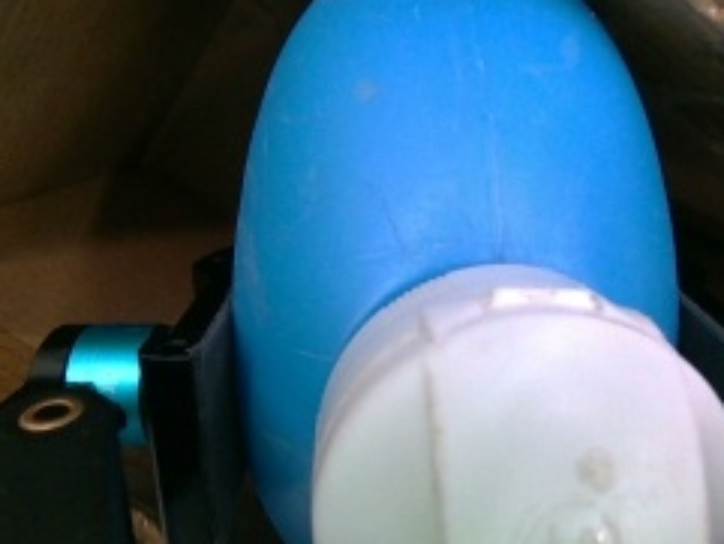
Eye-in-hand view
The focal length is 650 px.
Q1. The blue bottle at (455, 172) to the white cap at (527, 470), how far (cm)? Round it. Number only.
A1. 4

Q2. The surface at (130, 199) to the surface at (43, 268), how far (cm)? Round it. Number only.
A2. 6

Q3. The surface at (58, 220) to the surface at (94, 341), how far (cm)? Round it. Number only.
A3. 8

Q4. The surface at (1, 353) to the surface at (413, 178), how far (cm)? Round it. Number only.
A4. 7

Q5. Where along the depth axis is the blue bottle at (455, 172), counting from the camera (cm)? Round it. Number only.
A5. 7

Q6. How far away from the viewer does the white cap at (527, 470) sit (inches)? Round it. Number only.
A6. 2

